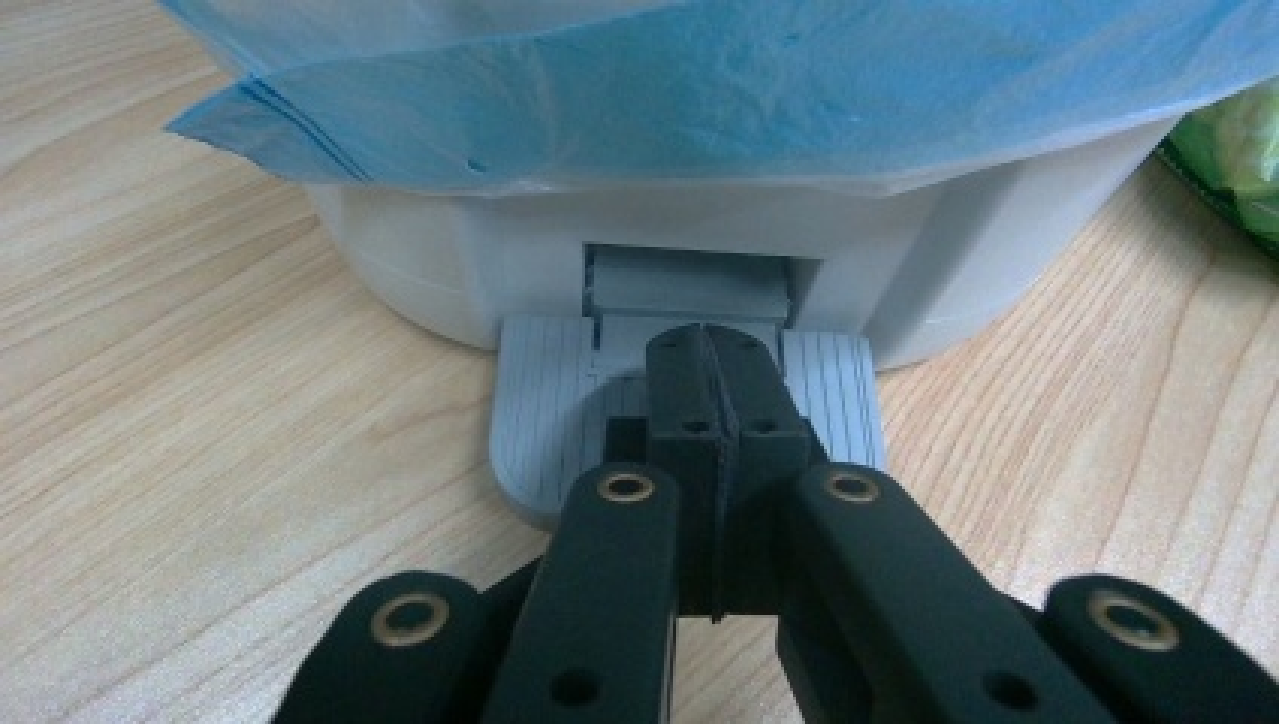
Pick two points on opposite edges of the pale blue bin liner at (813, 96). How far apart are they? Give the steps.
Real size ≈ 11.4 cm
Edges: (203, 101), (1232, 93)
Size in pixels = √((1232 − 203)² + (101 − 93)²) = 1029 px
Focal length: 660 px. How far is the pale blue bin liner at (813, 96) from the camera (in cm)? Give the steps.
Distance from the camera = focal length × real size ÷ size in pixels = 660 × 11.4 ÷ 1029 = 7.3 cm
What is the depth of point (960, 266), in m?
0.105
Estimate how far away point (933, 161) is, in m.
0.076
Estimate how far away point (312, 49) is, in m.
0.069
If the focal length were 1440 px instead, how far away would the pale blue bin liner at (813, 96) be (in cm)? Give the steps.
Distance from the camera = focal length × real size ÷ size in pixels = 1440 × 11.4 ÷ 1029 = 16.0 cm
